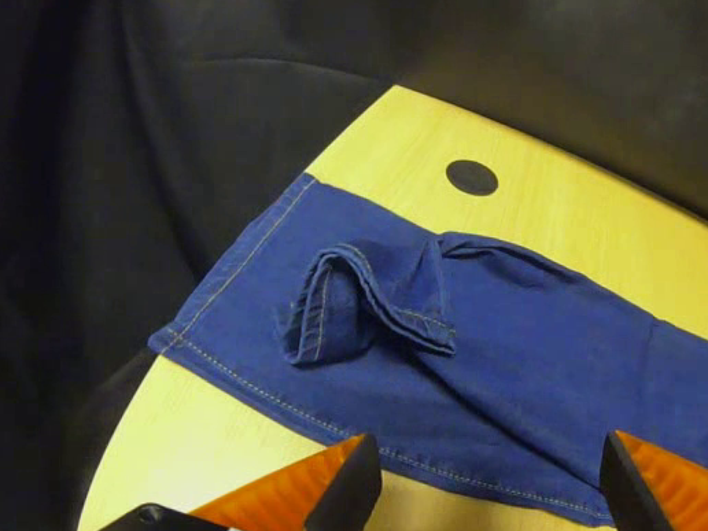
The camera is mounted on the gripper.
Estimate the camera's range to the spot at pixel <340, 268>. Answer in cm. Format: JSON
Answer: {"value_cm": 24.9}
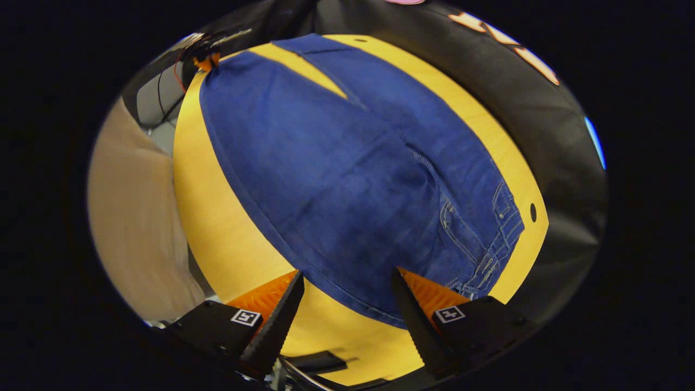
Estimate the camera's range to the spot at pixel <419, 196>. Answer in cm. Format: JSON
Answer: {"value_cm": 19.5}
